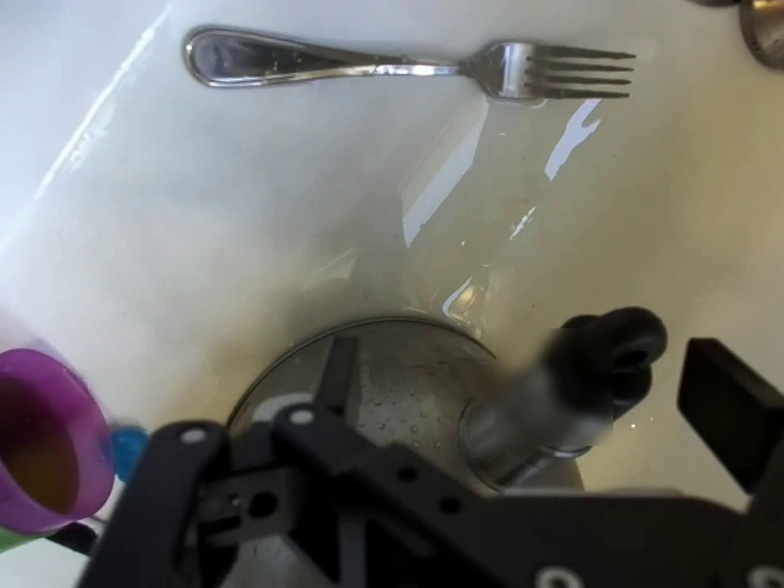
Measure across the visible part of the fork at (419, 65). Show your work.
Real size: about 22.1 cm
Edges: (185, 56), (624, 73)
Size in the image = sqrt((624 - 185)^2 + (73 - 56)^2) = 439 px
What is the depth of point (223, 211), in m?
0.283
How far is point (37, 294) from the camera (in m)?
0.268
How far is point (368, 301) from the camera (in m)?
0.325
